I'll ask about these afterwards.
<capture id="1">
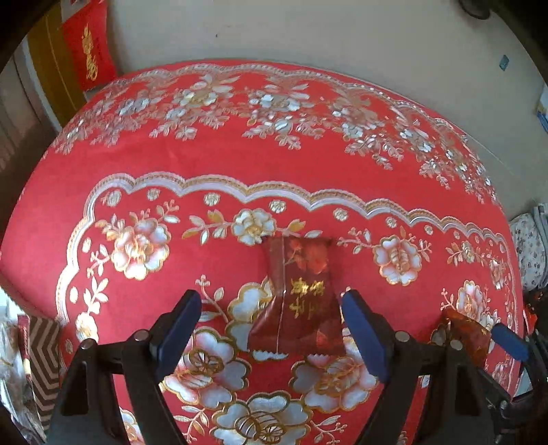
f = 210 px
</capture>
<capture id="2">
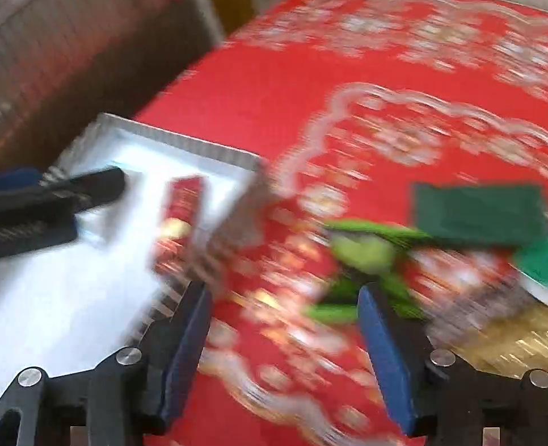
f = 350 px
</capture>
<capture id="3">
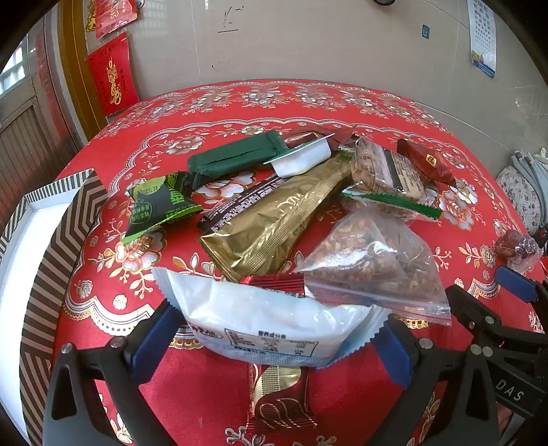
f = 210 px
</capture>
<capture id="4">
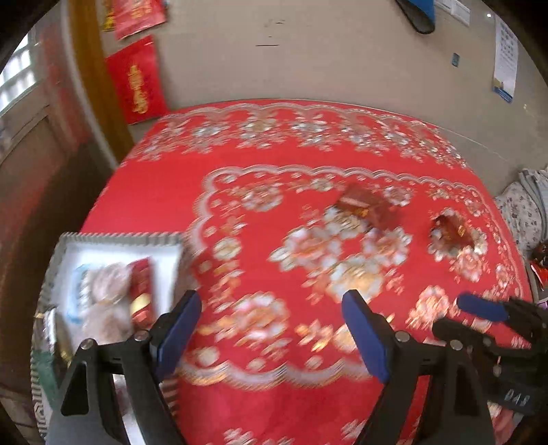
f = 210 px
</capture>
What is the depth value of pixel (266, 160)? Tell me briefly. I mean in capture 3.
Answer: The depth is 17.6cm.
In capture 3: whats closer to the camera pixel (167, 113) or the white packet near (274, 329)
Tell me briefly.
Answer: The white packet near (274, 329) sits closer.
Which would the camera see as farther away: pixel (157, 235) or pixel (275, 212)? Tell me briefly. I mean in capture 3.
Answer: Looks like pixel (157, 235).
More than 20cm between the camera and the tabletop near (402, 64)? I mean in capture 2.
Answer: yes
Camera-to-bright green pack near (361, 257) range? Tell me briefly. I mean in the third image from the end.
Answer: 17.8cm, roughly.
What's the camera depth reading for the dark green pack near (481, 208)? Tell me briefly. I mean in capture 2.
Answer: The depth is 19.2cm.
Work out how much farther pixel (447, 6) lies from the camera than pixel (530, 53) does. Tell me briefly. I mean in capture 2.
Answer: I'd say 9.0cm.
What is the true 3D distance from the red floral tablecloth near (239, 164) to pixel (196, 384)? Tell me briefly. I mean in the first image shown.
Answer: roughly 16.9cm
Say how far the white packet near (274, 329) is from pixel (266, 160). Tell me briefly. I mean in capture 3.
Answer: I get 14.7cm.
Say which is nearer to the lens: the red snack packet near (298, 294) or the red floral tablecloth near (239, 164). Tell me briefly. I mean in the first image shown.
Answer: That's the red snack packet.
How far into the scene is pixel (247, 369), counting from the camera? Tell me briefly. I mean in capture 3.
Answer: I'd say 9.3cm.
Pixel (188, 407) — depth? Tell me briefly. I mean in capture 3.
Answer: Maybe 7.7cm.
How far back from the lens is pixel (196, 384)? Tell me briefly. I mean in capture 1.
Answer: I'd say 10.0cm.
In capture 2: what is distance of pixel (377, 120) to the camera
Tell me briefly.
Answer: Looks like 27.7cm.
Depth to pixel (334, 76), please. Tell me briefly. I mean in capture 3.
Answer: That's 43.6cm.
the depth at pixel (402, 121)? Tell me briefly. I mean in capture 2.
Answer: It's about 27.0cm away.
